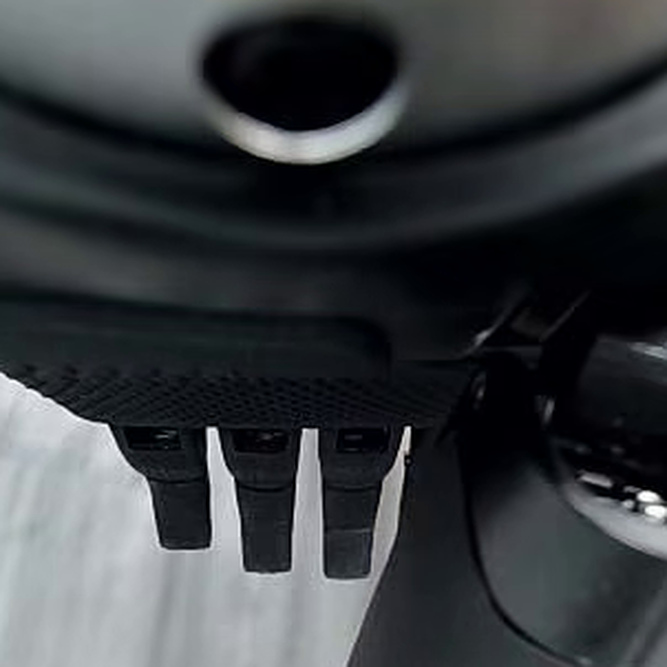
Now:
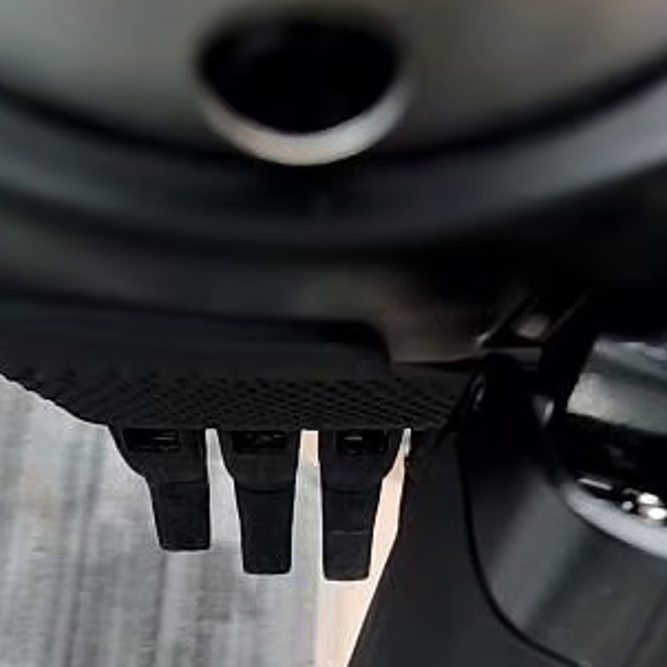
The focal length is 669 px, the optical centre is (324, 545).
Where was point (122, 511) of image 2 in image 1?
hidden
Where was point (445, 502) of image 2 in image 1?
on the gripper
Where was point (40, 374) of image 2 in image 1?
on the gripper
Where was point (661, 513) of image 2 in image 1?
on the gripper
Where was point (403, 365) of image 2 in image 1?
on the gripper
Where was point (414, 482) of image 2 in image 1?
on the gripper
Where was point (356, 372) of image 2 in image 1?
on the gripper
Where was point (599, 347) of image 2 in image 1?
on the gripper
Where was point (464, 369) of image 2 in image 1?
on the gripper
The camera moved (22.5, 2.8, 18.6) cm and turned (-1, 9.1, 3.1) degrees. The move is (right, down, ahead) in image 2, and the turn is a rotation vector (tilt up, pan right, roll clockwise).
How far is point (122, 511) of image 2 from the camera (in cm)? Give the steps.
Match in image 1: hidden, so can't triangulate
Estimated depth ≈ 57.1 cm
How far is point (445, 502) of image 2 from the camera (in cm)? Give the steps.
Match in image 1: it moves with the camera, so can't triangulate
Estimated depth ≈ 6.3 cm
